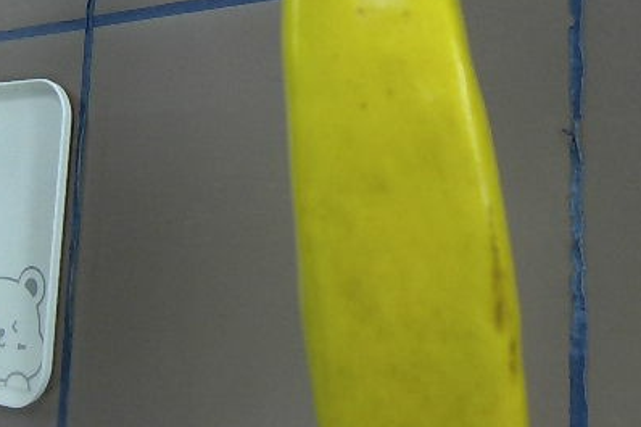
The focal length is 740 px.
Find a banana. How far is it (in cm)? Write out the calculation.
Location: (409, 300)
Endpoints: (294, 199), (497, 183)
Span in the image = √((497 - 294)² + (199 - 183)²) = 204 px
Actual span ≈ 3.6 cm
Depth = focal length × actual span / span in the image = 740 × 3.6 / 204 = 13.1 cm
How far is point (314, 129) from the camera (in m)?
0.129
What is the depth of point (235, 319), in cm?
52.1
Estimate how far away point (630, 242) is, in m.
0.406
